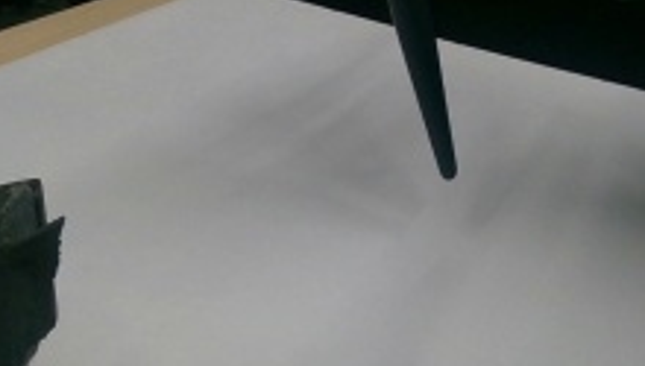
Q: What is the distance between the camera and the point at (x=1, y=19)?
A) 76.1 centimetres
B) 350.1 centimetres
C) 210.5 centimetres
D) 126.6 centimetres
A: C
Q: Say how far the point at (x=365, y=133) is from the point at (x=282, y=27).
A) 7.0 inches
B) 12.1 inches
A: A
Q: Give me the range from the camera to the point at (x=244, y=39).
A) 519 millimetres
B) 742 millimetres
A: A
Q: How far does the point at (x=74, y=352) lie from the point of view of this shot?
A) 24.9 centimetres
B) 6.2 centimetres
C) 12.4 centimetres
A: A
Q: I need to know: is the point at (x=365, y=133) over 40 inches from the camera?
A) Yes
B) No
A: B
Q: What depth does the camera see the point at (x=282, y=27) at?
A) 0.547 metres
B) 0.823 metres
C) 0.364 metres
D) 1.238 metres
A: A
